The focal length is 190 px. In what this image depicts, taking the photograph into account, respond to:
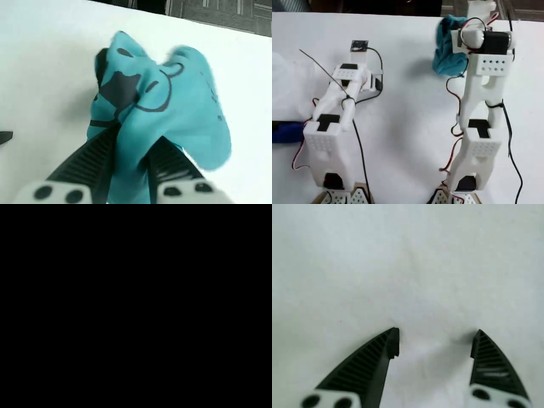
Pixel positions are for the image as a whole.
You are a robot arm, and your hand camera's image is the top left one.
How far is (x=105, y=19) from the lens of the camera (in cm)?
34.9

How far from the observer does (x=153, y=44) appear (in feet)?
1.14

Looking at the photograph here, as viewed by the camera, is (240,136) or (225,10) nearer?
(240,136)

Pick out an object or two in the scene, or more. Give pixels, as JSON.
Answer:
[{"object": "bunched teal shirt", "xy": [183, 97]}]

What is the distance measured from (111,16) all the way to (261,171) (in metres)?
0.37

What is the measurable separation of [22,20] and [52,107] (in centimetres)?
16.7

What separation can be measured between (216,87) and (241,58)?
78 mm

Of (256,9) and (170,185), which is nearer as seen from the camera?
(170,185)

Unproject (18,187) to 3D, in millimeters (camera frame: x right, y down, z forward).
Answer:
(-169, 130, 282)

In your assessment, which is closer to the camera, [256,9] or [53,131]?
[53,131]

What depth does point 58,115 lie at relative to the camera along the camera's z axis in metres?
0.31

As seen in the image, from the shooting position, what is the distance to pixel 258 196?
303mm

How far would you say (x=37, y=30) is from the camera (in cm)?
33.6

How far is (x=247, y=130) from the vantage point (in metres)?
0.33

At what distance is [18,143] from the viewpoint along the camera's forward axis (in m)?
0.30

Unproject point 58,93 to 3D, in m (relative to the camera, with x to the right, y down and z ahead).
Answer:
(-0.124, -0.009, 0.316)

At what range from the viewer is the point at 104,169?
0.09m

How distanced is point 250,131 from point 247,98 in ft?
0.19
